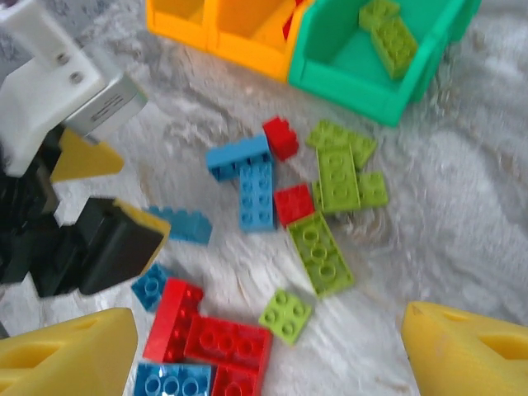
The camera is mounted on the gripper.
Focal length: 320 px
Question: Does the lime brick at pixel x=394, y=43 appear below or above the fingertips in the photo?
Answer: Above.

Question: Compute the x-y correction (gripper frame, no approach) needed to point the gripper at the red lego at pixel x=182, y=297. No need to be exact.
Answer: Left 7 cm, down 11 cm.

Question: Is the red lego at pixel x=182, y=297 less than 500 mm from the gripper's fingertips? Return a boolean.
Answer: True

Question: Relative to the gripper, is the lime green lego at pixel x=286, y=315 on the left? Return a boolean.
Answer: False

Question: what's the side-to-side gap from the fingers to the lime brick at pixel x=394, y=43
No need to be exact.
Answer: Right 14 cm.

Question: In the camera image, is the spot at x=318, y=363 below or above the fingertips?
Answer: Below.

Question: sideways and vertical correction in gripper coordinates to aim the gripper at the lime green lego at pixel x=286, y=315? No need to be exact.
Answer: Right 2 cm, down 12 cm.

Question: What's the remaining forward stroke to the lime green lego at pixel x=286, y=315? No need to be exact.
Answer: Roughly 12 cm.

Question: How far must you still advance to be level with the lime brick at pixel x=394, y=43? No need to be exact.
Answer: Roughly 30 cm.

